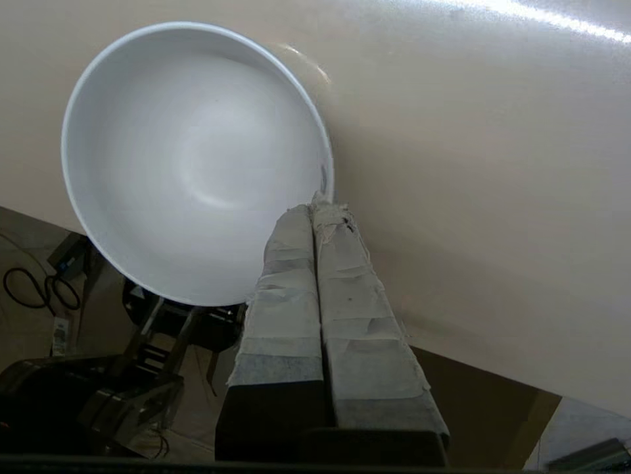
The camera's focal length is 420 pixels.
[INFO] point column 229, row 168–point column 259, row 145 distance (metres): 0.021
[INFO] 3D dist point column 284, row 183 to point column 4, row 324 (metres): 1.711
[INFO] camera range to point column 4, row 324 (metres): 1.454
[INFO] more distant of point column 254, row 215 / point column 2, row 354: point column 2, row 354
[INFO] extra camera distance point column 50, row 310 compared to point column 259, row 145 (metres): 1.195
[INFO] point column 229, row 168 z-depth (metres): 0.221
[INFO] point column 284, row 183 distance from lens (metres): 0.220
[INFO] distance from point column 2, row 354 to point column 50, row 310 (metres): 0.351
